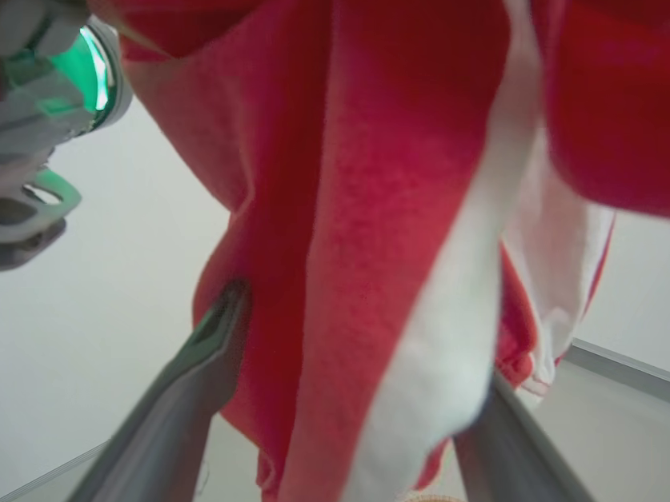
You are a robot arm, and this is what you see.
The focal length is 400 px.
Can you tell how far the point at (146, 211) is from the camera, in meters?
approximately 0.624 m
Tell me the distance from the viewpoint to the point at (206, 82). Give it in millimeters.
approximately 87 mm
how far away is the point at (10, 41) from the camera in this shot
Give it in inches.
approximately 2.8 in
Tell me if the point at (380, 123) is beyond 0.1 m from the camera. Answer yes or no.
no
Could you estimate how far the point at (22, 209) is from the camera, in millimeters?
approximately 90 mm
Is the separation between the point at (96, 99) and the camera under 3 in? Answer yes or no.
no
